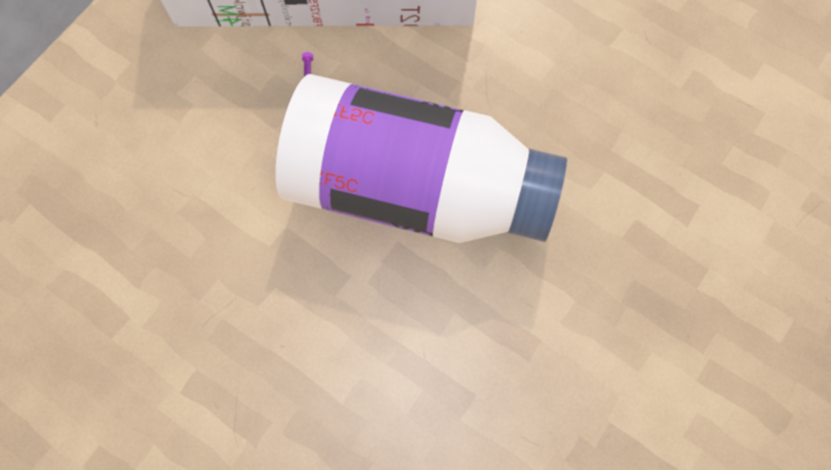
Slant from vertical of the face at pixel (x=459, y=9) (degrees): 0
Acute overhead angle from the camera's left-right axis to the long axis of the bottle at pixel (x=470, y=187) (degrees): 15
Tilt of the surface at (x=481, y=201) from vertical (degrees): 43
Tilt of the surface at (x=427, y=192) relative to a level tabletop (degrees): 41
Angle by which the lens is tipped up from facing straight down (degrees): 17
